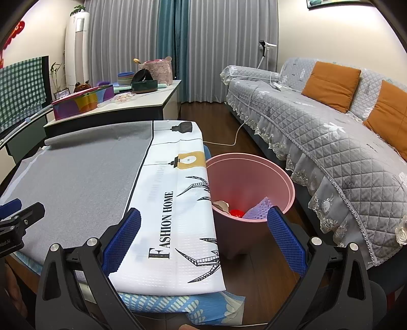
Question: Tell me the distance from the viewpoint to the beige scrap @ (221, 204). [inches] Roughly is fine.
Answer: 19 inches.

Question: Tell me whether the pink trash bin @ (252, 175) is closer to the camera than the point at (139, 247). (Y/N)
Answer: N.

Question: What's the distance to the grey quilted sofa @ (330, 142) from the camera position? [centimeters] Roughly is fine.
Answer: 37 centimeters.

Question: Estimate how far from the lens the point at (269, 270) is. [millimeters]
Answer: 405 millimeters.

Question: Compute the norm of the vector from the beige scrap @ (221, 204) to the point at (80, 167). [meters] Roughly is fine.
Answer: 0.44 meters.

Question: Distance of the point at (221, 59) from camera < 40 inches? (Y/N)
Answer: N.

